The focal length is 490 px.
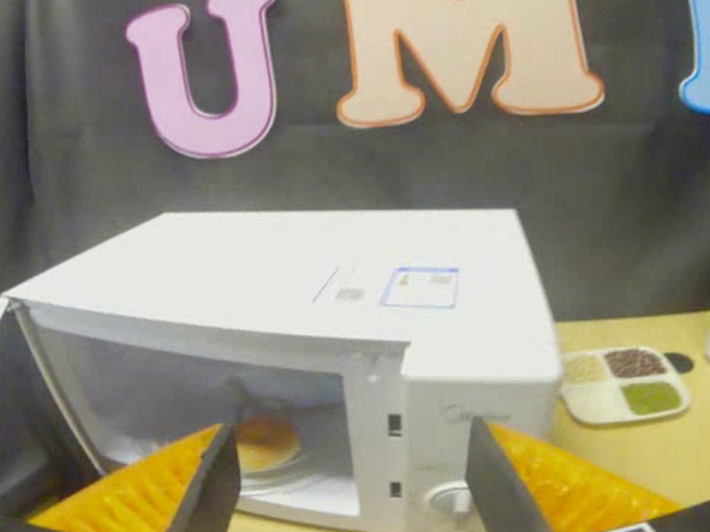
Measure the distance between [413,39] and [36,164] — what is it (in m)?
0.713

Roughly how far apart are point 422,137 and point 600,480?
59.4 cm

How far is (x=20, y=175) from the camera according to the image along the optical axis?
74.4cm

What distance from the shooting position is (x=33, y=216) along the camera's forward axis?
0.790 metres

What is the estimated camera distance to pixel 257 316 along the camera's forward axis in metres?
0.285

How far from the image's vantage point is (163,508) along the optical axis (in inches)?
3.81

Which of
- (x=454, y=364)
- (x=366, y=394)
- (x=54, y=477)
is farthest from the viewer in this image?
(x=54, y=477)

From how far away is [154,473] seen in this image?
0.114 meters

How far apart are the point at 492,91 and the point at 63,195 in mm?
755

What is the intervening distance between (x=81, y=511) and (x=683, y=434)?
0.551 meters

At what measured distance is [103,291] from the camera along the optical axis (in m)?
0.333

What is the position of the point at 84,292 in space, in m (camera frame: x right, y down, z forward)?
(-0.209, 0.027, 0.330)

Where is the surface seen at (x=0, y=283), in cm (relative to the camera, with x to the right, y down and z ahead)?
(-75.8, 6.2, 82.7)

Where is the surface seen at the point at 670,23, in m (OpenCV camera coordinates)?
(0.439, -0.364, 0.469)

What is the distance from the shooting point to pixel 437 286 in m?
0.309

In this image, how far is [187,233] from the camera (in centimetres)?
47.3

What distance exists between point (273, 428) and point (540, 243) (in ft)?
1.492

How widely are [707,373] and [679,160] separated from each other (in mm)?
334

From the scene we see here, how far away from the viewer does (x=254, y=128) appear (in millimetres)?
678

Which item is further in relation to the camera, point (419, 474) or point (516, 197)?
point (516, 197)

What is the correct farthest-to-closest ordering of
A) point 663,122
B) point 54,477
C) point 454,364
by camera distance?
point 663,122, point 54,477, point 454,364

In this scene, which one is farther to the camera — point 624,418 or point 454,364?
point 624,418

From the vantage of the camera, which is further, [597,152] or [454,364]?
[597,152]
